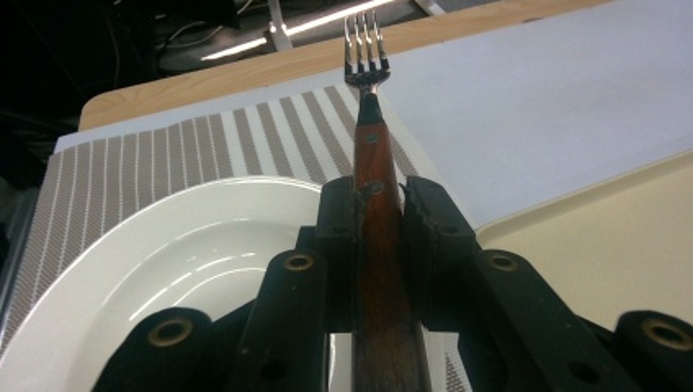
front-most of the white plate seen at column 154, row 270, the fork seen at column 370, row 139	the fork
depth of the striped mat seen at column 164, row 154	30.5 cm
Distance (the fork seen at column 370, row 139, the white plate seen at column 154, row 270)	15.3 cm
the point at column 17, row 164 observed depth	107.6 cm
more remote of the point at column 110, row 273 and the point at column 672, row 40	the point at column 672, row 40
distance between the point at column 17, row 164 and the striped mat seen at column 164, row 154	114.9 cm
